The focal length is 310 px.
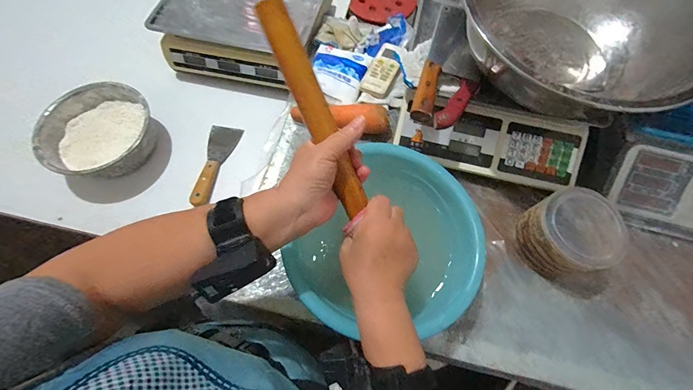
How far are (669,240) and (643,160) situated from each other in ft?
0.525

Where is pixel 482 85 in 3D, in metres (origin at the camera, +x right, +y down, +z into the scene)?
(0.226, -0.183, 0.516)

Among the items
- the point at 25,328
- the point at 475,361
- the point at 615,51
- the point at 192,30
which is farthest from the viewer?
the point at 192,30

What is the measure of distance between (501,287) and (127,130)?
787 millimetres

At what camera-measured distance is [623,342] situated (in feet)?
1.584

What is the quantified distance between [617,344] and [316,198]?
0.535 m

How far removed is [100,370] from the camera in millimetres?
225

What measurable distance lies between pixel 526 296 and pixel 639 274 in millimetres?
203

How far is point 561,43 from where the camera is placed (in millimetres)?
544

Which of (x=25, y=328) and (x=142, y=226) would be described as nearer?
(x=25, y=328)

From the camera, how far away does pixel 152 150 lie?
0.629m

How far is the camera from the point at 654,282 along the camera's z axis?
51.8 centimetres

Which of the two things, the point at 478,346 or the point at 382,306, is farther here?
the point at 478,346

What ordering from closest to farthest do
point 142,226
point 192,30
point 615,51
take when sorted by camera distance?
1. point 142,226
2. point 615,51
3. point 192,30

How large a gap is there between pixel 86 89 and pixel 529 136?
2.797 ft

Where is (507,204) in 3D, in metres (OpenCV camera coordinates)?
(0.287, 0.016, 0.552)

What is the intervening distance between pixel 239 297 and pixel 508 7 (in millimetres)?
675

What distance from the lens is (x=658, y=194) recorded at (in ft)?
1.725

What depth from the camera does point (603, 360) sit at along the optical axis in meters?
0.473

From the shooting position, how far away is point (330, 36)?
26.48 inches

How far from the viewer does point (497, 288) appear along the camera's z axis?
50.0cm

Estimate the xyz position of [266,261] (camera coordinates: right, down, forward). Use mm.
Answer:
(-69, 58, 270)

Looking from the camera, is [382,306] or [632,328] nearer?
[382,306]
